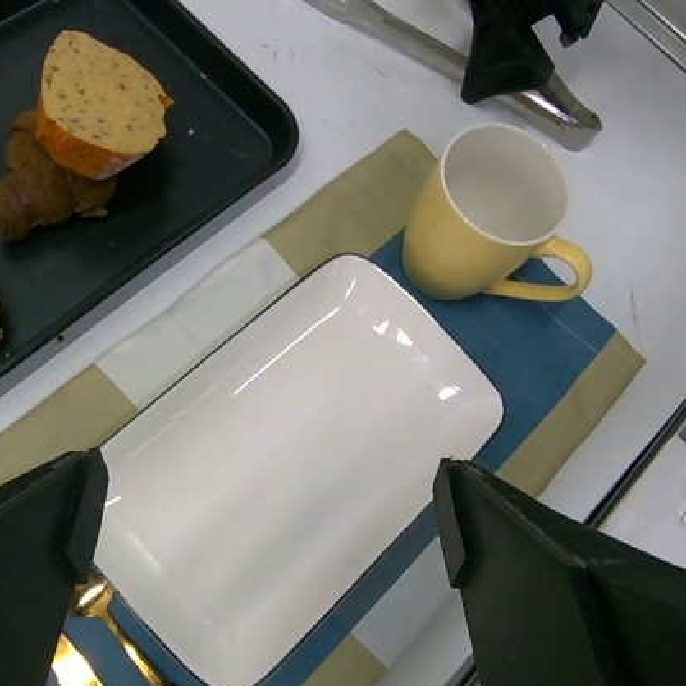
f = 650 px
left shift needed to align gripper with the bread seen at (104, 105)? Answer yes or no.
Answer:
yes
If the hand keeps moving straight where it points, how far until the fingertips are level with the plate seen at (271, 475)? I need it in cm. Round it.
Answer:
13 centimetres
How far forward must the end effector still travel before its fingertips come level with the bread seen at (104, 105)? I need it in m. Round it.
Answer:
0.30 metres
